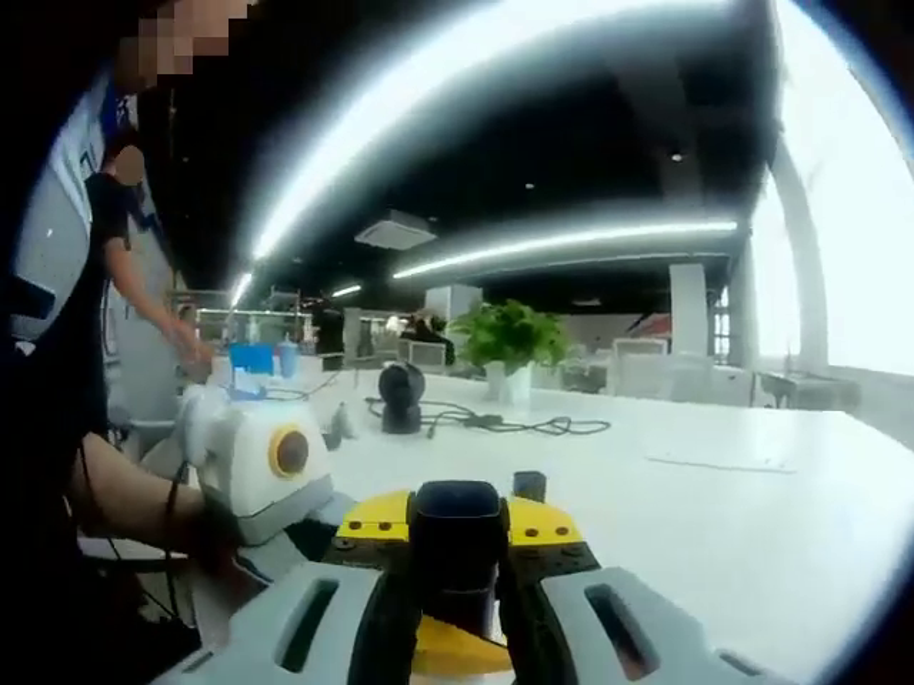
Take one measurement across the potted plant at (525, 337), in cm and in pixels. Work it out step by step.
True span: about 27.6 cm
Opposite edges: (482, 367), (556, 317)
Span in the image = sqrt((556 - 482)^2 + (367 - 317)^2) = 89 px
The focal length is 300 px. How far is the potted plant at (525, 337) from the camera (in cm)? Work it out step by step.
Depth = focal length * true span / span in the image = 300 * 27.6 / 89 = 93.0 cm
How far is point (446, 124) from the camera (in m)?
1.886
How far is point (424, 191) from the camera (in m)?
2.892
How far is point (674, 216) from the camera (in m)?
2.705
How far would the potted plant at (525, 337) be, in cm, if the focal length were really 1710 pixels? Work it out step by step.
Depth = focal length * true span / span in the image = 1710 * 27.6 / 89 = 530.3 cm
